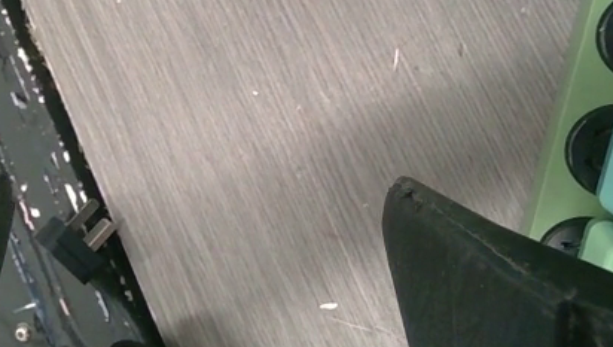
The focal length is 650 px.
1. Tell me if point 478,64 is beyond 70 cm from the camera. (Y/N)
N
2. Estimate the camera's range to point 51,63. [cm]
34.9 cm
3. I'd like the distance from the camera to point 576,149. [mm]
264 mm
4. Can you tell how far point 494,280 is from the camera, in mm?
99 mm
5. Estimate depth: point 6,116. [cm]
36.2 cm
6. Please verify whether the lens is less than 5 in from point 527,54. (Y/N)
N
